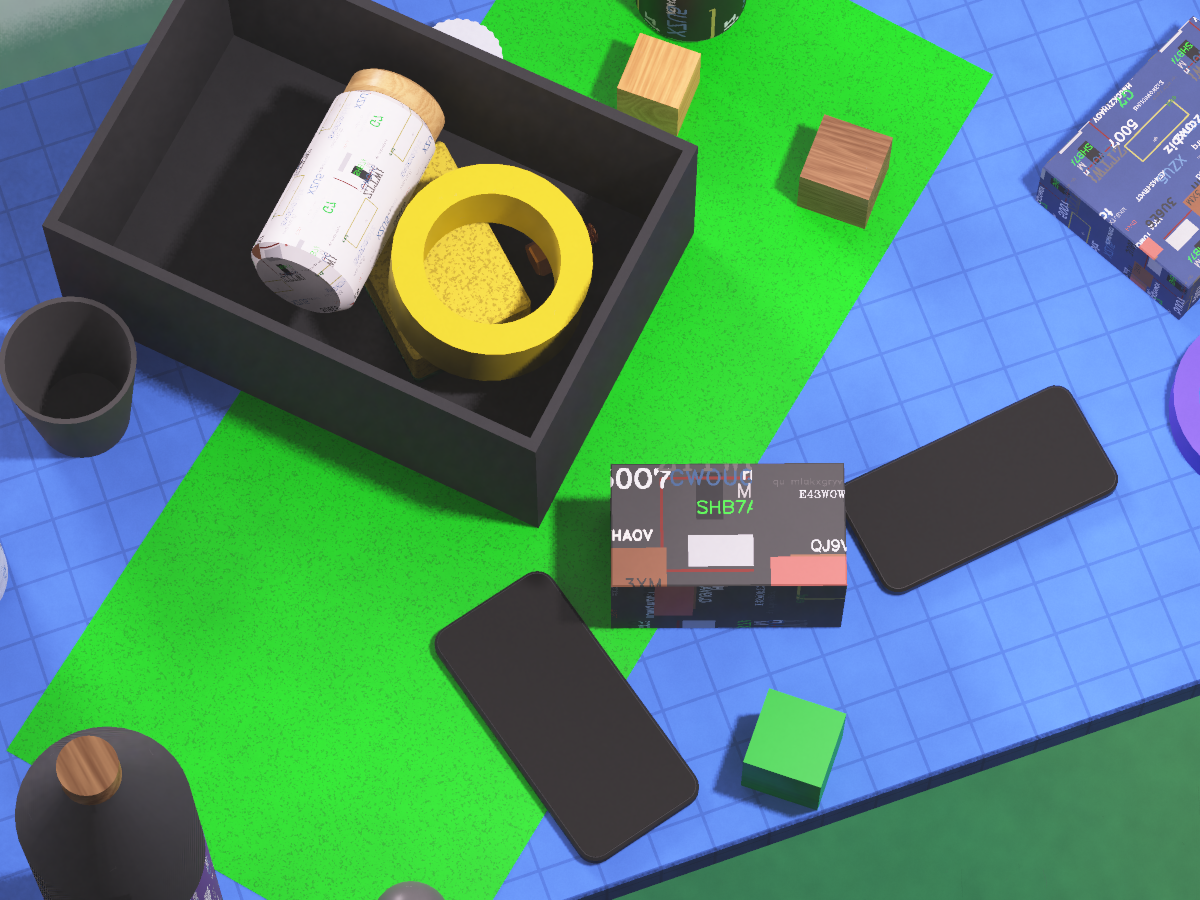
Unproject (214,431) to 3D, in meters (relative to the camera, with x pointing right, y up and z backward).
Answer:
(-0.217, 0.010, -2.593)

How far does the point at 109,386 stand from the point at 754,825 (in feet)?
1.451

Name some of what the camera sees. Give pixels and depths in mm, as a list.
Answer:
- cube [659,83]: 2628 mm

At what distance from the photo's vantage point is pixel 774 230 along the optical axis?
103.80 inches

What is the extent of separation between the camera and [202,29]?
8.567 ft

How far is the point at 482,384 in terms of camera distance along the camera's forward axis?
260.0 cm

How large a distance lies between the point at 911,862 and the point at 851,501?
33.17 inches

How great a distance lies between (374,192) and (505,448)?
6.66 inches

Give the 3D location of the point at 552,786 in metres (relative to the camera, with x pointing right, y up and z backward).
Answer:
(-0.026, -0.183, -2.511)

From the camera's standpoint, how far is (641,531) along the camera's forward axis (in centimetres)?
249.5

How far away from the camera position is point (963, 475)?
8.449 feet

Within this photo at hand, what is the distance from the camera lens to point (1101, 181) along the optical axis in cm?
259.6

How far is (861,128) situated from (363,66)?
28.6cm

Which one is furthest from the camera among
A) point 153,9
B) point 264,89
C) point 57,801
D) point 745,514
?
point 153,9

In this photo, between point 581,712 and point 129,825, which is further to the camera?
point 581,712

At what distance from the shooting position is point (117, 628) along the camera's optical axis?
8.372ft

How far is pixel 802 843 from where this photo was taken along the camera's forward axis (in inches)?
132.58

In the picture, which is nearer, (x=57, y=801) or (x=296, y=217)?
(x=57, y=801)
